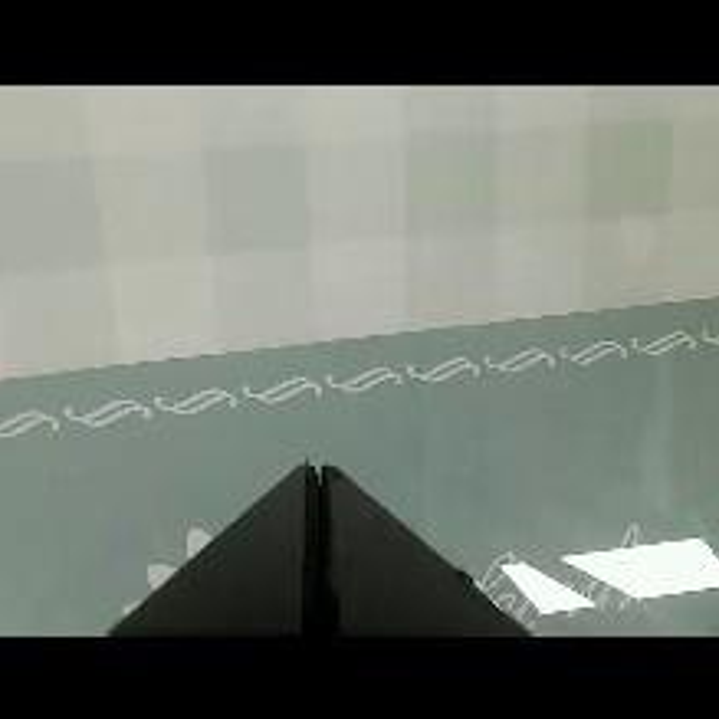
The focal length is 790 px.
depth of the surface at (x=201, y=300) approx. 30.3 cm
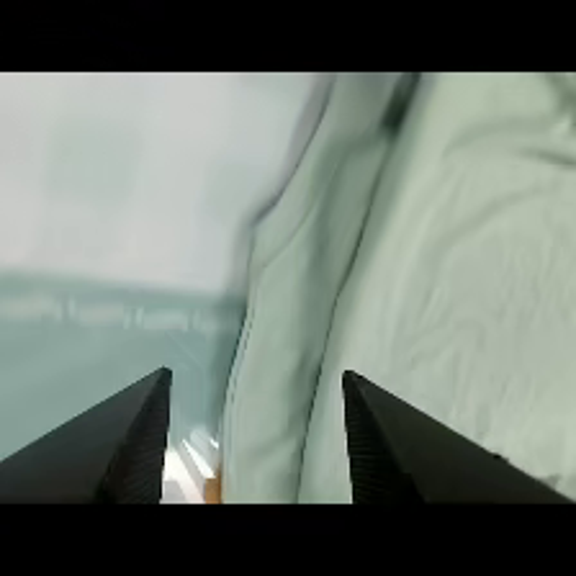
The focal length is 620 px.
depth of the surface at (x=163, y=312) approx. 31.8 cm
